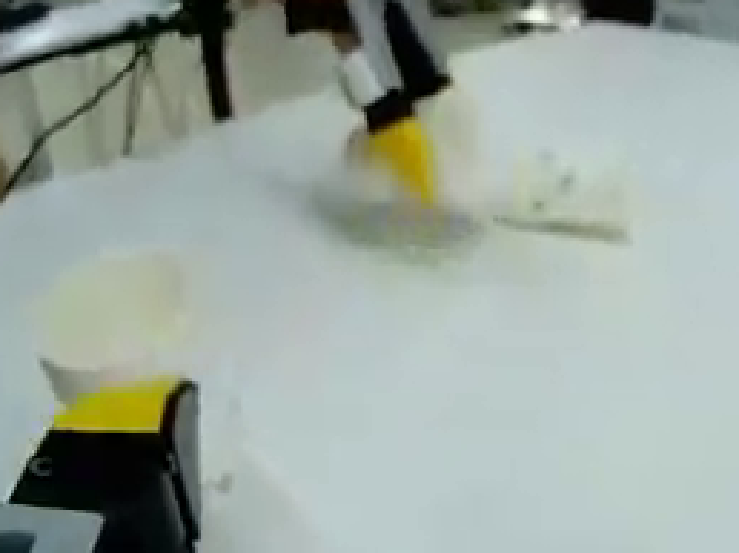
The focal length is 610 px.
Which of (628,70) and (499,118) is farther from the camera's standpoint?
(628,70)

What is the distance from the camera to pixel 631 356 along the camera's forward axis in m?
0.308

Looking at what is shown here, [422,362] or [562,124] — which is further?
[562,124]

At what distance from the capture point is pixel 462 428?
28.8 cm

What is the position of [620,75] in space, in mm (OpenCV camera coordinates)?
(351, -280, 769)

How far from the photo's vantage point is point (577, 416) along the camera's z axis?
281 mm

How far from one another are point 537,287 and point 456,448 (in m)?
0.140

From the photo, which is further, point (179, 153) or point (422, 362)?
point (179, 153)

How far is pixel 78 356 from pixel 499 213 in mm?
344

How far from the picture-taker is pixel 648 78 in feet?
2.454

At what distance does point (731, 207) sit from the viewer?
16.64 inches

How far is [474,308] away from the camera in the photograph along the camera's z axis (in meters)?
0.368

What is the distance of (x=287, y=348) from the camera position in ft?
1.176

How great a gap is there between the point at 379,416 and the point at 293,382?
56mm

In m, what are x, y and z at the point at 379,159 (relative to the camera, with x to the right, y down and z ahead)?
(0.006, -0.074, 0.383)

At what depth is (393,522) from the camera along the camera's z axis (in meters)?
0.248

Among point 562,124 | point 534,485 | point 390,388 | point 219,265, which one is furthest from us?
point 562,124

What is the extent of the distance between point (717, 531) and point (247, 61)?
4835 millimetres

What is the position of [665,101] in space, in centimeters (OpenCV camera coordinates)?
(36.1, -20.9, 65.7)

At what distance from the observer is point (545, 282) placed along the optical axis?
382 mm

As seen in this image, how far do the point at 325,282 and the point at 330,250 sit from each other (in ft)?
0.131

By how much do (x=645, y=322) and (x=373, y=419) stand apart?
0.544 feet

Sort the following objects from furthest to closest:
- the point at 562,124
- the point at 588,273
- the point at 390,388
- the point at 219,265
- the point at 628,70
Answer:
the point at 628,70 → the point at 562,124 → the point at 219,265 → the point at 588,273 → the point at 390,388
